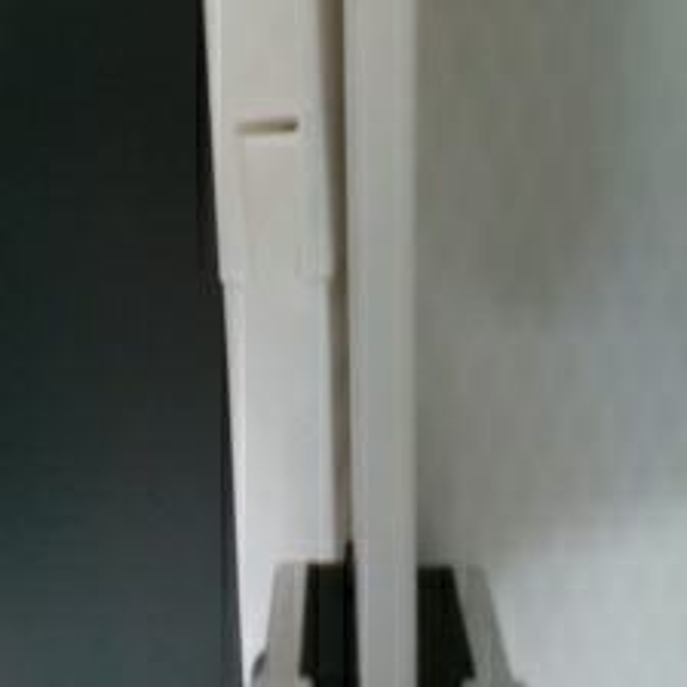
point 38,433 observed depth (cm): 14.0
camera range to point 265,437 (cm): 9.4
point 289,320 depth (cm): 9.0
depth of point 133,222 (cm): 12.6
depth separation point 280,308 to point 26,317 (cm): 4.6
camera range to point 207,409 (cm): 12.8
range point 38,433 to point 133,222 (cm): 4.9
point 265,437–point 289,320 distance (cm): 1.4
